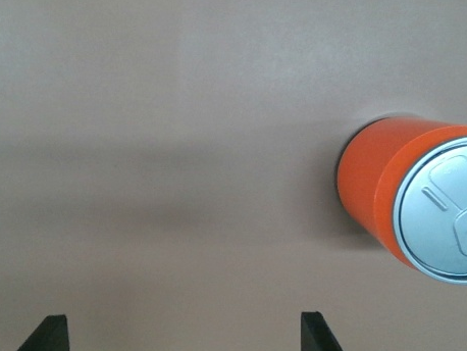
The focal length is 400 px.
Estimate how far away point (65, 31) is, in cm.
60.0
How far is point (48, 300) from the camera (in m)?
0.700
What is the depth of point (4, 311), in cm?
71.1
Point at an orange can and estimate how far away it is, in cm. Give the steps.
Position in the image: (440, 191)
Opposite edges: (436, 121), (436, 278)
Size in the image = 278 - 121 = 157 px
Actual size ≈ 17.7 cm
Distance from the camera = focal length · actual size / size in the image = 400 · 17.7 / 157 = 45.1 cm
